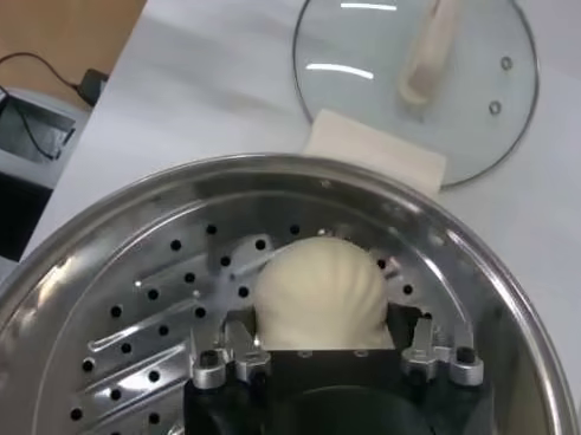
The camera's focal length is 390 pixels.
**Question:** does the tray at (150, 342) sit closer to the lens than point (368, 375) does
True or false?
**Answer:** False.

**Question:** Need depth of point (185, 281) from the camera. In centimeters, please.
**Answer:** 24.9 cm.

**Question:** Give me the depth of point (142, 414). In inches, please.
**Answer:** 9.3 in.

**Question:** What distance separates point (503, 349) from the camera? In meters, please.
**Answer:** 0.232 m.

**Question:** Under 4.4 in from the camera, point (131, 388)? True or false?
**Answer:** False.

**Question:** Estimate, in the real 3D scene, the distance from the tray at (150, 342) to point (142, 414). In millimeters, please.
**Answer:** 43 mm.

